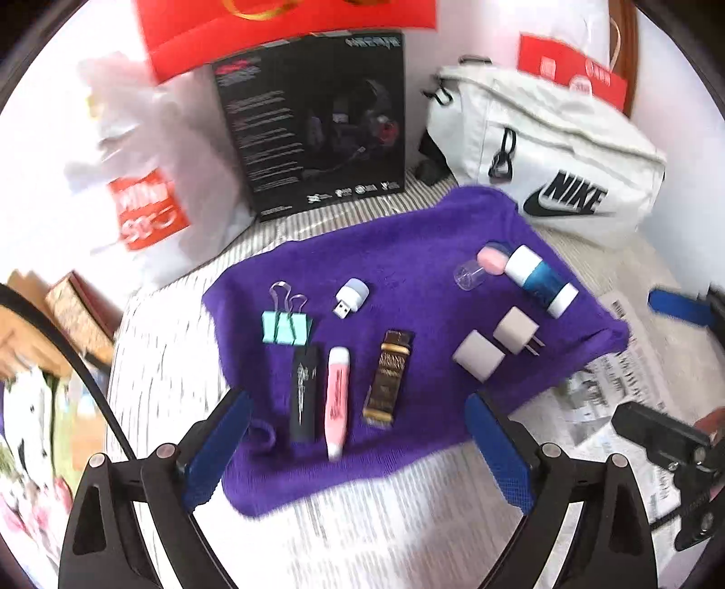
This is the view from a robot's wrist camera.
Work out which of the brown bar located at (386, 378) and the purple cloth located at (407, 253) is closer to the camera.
brown bar
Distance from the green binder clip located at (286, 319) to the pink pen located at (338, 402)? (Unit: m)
0.085
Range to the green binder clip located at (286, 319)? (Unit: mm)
233
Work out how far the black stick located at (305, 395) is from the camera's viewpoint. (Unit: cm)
20.2
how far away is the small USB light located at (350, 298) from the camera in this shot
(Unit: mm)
239
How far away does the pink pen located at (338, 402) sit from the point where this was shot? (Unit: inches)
7.7
